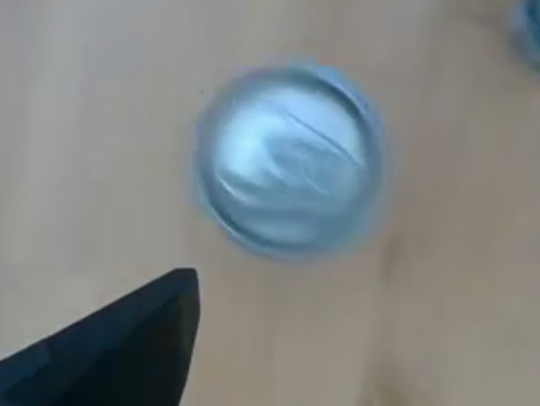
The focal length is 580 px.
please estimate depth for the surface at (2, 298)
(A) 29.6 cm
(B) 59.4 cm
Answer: A
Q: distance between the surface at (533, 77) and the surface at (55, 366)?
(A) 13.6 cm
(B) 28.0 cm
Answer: B
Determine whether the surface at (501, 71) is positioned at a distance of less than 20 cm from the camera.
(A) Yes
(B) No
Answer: B
